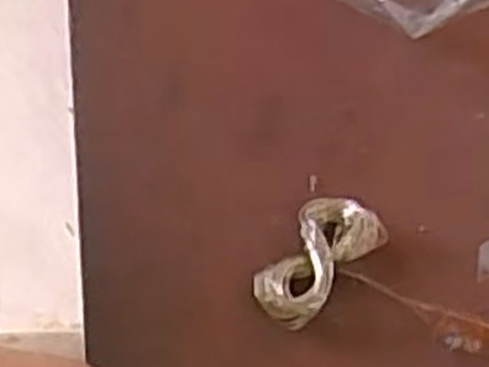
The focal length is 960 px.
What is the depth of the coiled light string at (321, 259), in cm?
31.8
